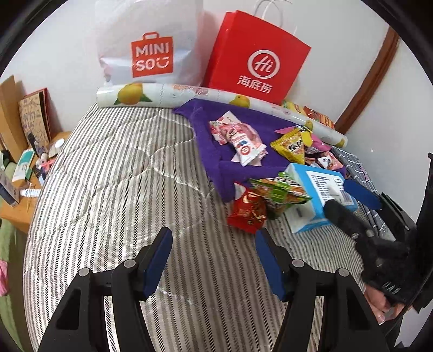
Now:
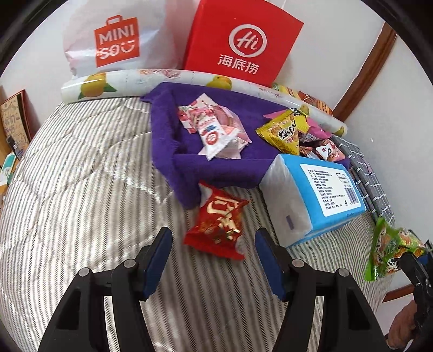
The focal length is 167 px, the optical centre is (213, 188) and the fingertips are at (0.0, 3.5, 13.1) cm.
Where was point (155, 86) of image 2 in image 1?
[186, 101]
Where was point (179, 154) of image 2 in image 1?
[221, 161]
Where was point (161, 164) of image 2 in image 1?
[208, 168]
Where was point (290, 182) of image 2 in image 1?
[299, 184]
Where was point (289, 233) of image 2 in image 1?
[298, 220]
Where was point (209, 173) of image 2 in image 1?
[243, 175]
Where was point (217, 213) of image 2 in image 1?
[250, 203]
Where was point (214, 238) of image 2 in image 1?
[248, 220]
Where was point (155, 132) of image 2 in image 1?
[200, 143]
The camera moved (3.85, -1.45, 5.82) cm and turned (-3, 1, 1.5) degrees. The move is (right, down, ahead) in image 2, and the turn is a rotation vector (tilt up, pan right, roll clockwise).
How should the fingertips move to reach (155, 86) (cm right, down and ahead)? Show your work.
In image 1: (186, 101)
Lens distortion: too large to triangulate
Estimated depth ≈ 24.7 cm
Right of the camera ≈ -10.4 cm
Down from the camera ≈ -18.4 cm
Offset = (right, down, depth) − fingertips = (-10.4, -18.4, 24.7) − (0.0, 3.5, 13.1) = (-10.4, -21.9, 11.6) cm
Would closing now pinch that exact spot? no
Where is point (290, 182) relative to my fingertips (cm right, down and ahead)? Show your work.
In image 1: (299, 184)
Lens distortion: small
Corrected for the turn = (299, 184) rotated by (3, -1, -1.5) degrees = (295, 173)
Disparity in y = 173 − 182 = -9 px, too small to triangulate
Estimated depth ≈ 15.0 cm
Right of the camera ≈ 7.5 cm
Down from the camera ≈ -0.6 cm
Offset = (right, down, depth) − fingertips = (7.5, -0.6, 15.0) − (0.0, 3.5, 13.1) = (7.5, -4.1, 1.9) cm
Would closing now pinch that exact spot? no
